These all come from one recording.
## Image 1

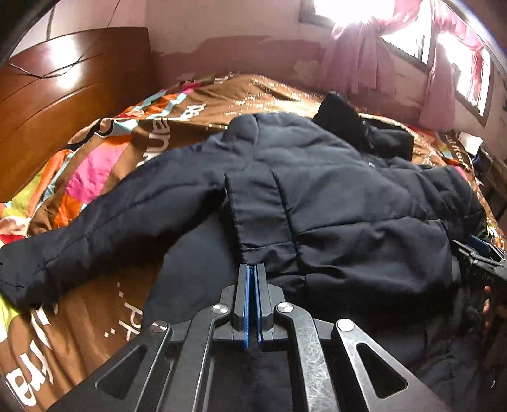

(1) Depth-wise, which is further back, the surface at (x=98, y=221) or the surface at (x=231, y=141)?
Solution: surface at (x=231, y=141)
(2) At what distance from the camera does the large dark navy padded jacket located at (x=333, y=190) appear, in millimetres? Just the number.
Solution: 153
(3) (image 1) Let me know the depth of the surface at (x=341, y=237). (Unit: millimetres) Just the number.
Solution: 118
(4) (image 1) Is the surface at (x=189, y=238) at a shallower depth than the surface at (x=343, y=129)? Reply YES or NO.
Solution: YES.
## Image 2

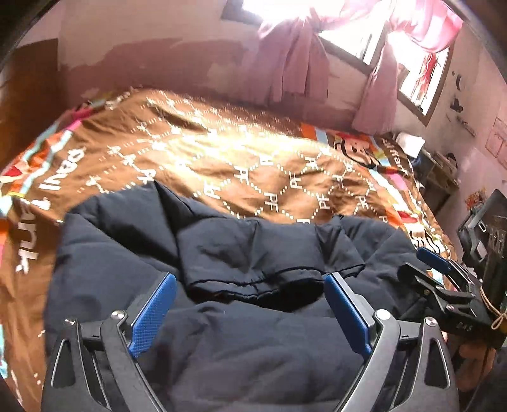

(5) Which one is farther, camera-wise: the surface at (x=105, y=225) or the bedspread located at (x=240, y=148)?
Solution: bedspread located at (x=240, y=148)
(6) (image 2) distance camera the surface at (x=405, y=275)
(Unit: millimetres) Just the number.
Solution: 196
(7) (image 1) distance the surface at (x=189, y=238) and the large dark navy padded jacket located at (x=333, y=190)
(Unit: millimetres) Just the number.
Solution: 122
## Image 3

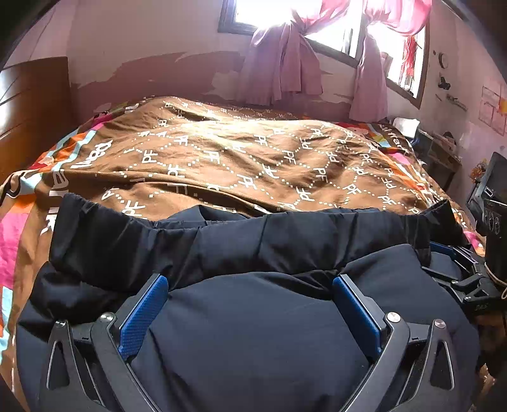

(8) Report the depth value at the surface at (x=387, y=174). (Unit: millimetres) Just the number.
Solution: 385
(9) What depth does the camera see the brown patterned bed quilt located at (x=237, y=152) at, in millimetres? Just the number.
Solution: 364
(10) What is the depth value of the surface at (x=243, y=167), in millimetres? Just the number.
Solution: 345
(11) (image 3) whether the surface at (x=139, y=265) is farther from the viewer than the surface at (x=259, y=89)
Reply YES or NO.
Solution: NO.
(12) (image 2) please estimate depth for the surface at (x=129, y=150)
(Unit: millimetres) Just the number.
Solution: 322
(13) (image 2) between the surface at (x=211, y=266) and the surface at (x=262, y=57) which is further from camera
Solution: surface at (x=262, y=57)
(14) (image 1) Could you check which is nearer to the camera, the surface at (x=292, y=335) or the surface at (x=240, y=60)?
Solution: surface at (x=292, y=335)
